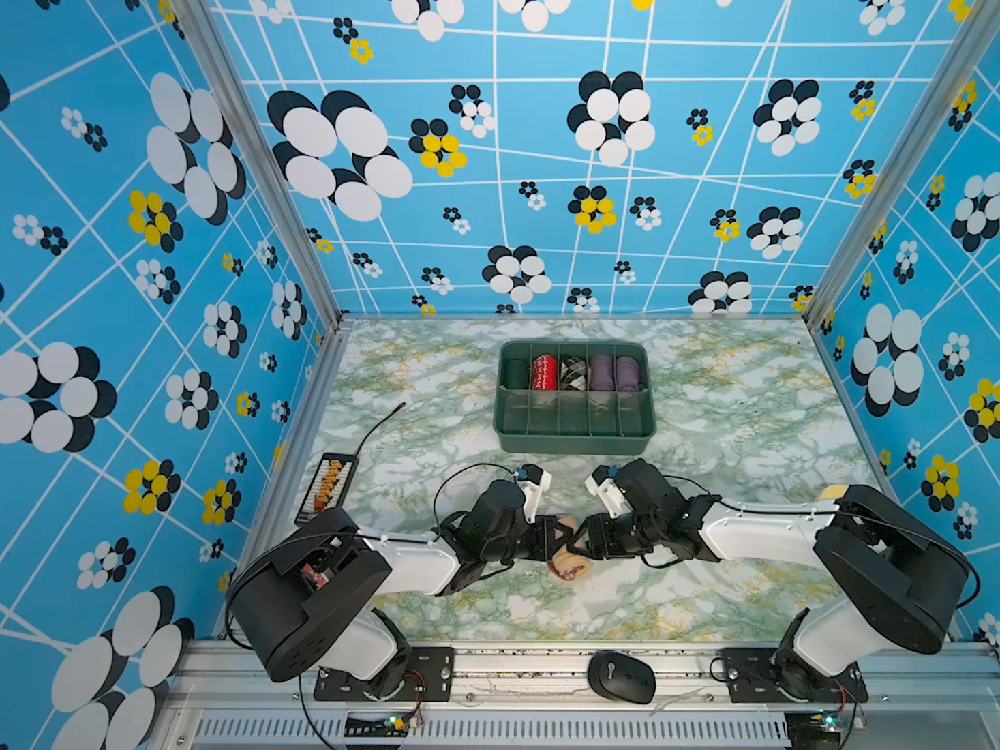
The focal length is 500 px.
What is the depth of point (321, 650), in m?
0.457
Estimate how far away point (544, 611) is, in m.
0.812
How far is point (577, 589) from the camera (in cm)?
83.4
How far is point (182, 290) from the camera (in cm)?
76.2
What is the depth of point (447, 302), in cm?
122.4
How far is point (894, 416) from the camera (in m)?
0.984
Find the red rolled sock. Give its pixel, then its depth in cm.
(545, 367), 104.8 cm
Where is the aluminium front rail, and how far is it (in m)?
(220, 695), 0.738 m
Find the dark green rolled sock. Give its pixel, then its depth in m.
(517, 371), 1.050 m
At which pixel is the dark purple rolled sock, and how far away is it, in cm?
(627, 367), 104.6 cm
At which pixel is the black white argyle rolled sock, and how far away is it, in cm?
(572, 369), 104.4 cm
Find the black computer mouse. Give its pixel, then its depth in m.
(613, 675), 0.727 m
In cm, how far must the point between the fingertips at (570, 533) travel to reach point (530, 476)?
13.5
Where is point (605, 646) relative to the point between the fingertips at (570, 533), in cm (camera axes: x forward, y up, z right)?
-8.0, -14.9, 5.1
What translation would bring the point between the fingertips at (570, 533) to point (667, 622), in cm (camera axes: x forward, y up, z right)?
-6.2, -12.1, 15.1
